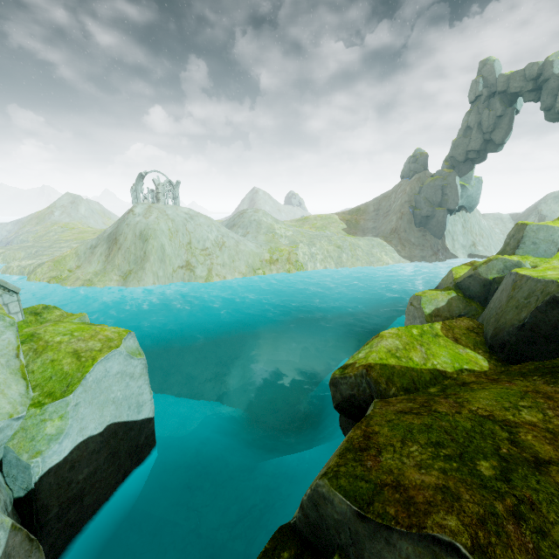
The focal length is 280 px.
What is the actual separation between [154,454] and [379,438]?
899cm

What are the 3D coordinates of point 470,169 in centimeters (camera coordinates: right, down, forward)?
(3280, -1884, 4803)

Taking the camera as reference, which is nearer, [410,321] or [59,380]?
[59,380]

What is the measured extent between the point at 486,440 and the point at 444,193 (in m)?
51.4

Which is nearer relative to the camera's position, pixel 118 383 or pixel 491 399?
pixel 491 399

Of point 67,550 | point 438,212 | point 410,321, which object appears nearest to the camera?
point 67,550

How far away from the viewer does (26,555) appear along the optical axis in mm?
4711

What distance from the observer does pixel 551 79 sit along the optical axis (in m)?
36.1

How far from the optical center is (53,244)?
152 feet

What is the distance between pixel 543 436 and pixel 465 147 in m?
55.9

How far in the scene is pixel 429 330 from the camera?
9367mm

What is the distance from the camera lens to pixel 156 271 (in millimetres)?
31234

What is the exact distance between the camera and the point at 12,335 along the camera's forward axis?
714 cm

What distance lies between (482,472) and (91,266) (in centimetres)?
3822

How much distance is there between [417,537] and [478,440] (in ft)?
6.44

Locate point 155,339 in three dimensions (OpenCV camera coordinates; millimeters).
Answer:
(-11717, 5633, 26312)

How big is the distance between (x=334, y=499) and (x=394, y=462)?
1003mm

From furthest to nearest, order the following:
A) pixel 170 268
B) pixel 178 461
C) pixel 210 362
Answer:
pixel 170 268 → pixel 210 362 → pixel 178 461

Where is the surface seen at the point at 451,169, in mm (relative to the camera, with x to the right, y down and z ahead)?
(30722, -19778, 50031)

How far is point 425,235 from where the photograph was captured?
47750mm

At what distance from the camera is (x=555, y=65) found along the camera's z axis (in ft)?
117

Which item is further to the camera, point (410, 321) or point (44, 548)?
point (410, 321)

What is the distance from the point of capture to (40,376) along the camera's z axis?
723cm
